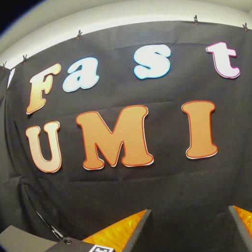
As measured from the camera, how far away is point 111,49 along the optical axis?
2.974 feet

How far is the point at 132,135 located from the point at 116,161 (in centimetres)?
16.9

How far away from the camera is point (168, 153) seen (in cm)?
72.0

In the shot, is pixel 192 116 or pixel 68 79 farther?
pixel 68 79

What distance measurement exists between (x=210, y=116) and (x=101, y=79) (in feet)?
2.107

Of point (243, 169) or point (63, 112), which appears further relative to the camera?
point (63, 112)

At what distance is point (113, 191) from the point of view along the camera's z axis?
0.778 m

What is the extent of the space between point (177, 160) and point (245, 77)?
0.667 m

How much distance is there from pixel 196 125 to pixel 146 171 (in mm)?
358

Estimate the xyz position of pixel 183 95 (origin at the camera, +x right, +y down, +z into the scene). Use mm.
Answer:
(276, -178, 746)

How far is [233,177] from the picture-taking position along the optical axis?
0.619 meters

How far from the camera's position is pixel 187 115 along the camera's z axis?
725 mm

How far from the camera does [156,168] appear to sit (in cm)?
72.8

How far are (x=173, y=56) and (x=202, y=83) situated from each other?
0.828 ft

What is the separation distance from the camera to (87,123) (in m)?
0.844

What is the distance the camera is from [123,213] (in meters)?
0.757

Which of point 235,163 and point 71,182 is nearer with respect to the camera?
point 235,163

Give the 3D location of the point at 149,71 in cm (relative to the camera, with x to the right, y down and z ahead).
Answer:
(10.2, -33.9, 82.0)

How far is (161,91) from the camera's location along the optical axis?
0.776 metres

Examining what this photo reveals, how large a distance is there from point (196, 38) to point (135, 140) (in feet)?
2.621

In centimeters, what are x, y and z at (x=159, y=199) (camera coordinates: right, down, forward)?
(14.5, 41.9, 70.9)
